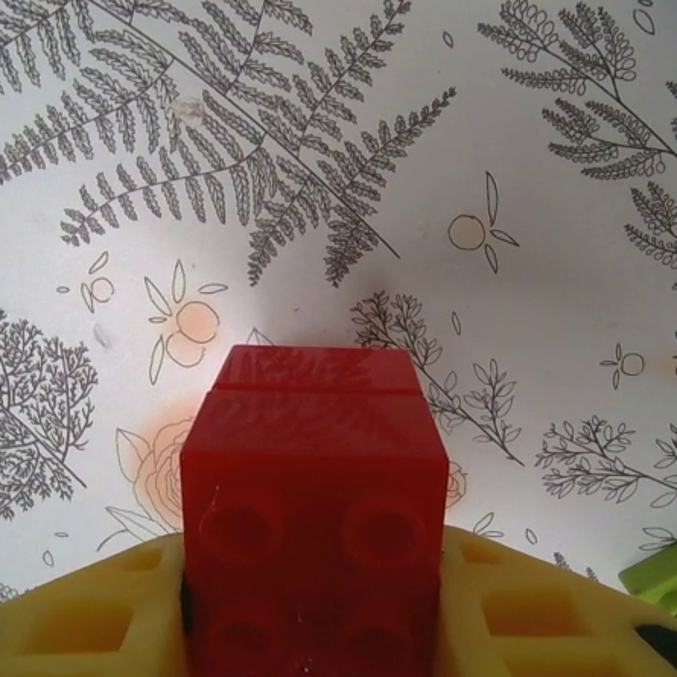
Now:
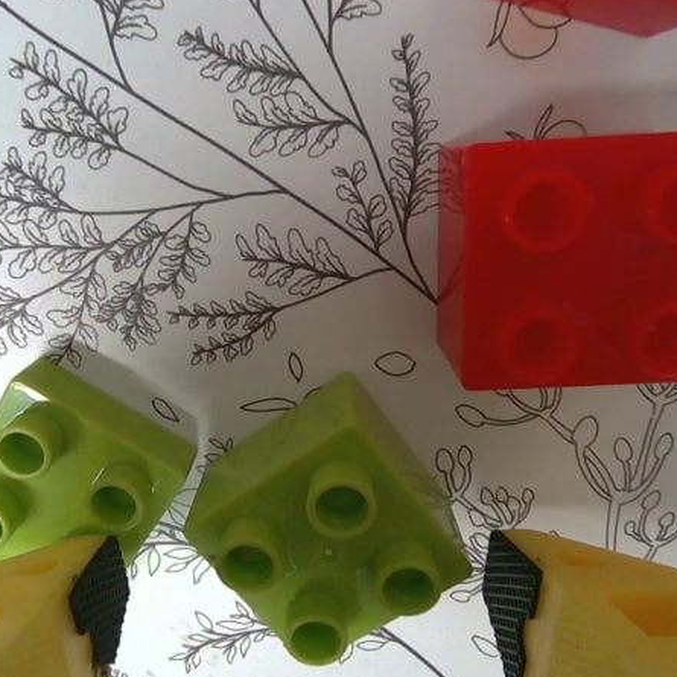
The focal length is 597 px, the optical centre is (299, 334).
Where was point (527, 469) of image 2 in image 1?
out of view
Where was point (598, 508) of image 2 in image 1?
out of view
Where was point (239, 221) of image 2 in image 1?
out of view
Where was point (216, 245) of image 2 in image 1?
out of view
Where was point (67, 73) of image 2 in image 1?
out of view
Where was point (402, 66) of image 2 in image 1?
out of view
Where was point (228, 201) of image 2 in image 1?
out of view
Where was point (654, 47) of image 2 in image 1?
out of view
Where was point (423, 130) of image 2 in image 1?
out of view
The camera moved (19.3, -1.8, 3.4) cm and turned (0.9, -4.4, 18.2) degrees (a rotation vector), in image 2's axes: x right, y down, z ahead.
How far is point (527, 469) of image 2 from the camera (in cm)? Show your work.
In image 1: out of view, so can't triangulate
Depth by eye ≈ 10.3 cm
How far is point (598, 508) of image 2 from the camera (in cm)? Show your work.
In image 1: out of view, so can't triangulate
Depth by eye ≈ 10.5 cm
